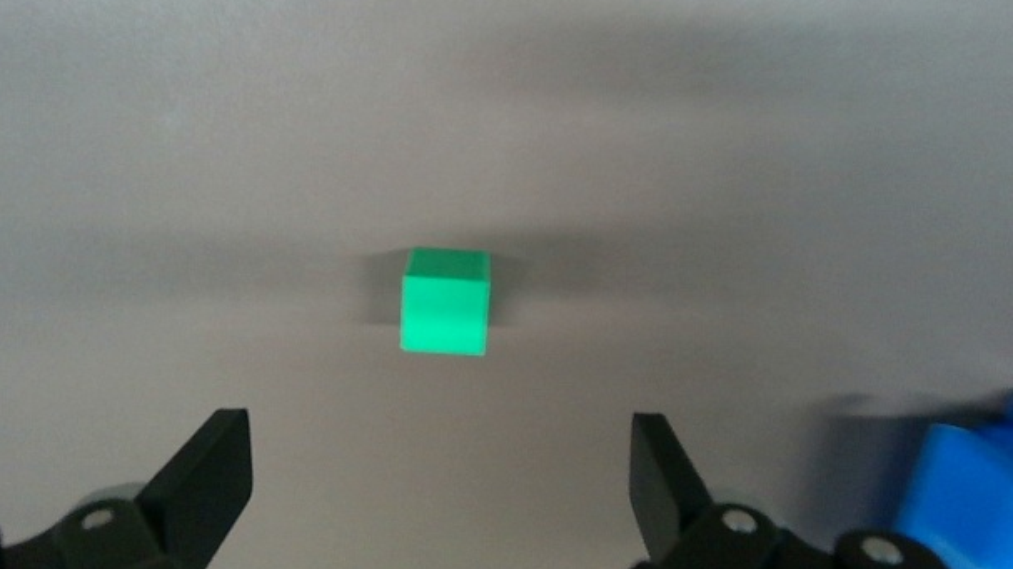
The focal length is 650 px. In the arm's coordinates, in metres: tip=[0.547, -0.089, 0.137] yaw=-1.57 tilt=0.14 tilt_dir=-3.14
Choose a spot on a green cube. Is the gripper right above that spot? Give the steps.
Green cube: pixel (448, 281)
Going straight down, the gripper lands at: (457, 311)
Offset right in the image ≈ -0.004 m
Offset up in the image ≈ 0.012 m
Image right, in the arm's axes = (cos(yaw), sin(yaw)) = (cos(-1.57), sin(-1.57)) = (0.001, -1.000)
Image up, in the arm's axes = (-sin(yaw), cos(yaw)) = (1.000, 0.001)
Move = offset right × image right + offset up × image up = -0.004 × (0.001, -1.000) + 0.012 × (1.000, 0.001) = (0.012, 0.004) m
Goal = tip + move = (0.547, -0.089) + (0.012, 0.004) = (0.559, -0.085) m
Distance to move = √(0.012² + 0.004²) = 0.013 m
Lined up (within 0.02 m)? 0.013 < 0.02, so yes
